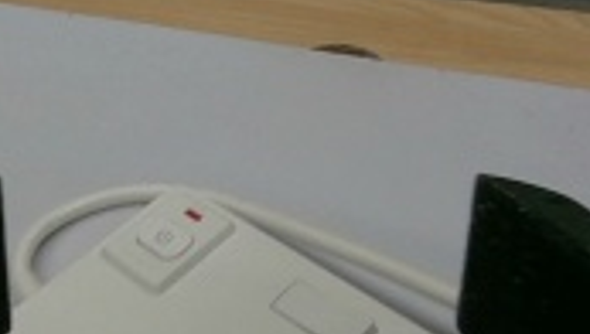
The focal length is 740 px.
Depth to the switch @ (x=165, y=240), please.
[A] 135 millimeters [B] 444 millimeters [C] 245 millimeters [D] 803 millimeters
C
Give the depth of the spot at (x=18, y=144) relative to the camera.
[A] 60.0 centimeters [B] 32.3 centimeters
B
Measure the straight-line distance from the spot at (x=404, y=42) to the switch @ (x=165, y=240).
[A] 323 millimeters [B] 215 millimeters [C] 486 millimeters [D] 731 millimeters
B
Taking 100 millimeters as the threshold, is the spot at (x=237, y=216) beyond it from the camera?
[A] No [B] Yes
B
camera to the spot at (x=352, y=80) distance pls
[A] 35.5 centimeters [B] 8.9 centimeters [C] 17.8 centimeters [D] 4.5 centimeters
A
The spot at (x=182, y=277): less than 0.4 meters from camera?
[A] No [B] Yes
B
